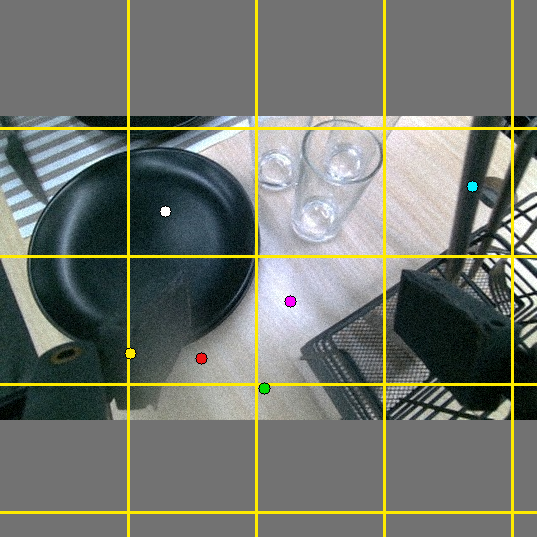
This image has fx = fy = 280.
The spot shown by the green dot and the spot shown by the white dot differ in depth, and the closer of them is the spot shown by the green dot.
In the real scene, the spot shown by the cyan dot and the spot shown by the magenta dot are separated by 18.7 cm, point to point.
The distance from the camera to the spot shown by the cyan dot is 12.0 cm.
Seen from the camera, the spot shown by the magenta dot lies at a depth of 28.0 cm.
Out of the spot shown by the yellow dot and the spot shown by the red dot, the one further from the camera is the spot shown by the red dot.
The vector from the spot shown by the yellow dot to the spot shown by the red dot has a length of 20.8 cm.
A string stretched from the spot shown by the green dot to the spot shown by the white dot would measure 20.6 cm.
